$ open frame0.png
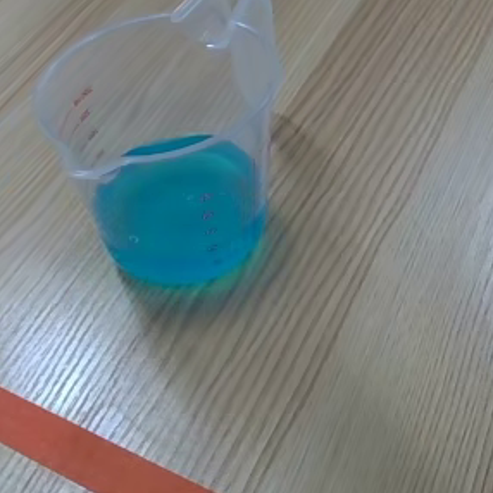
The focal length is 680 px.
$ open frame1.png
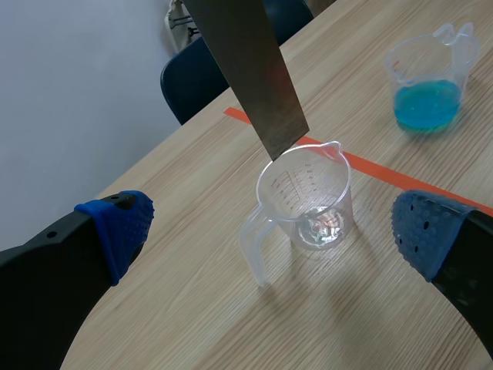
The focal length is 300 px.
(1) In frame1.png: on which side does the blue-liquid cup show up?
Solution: right
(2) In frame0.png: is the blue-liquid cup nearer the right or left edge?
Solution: left
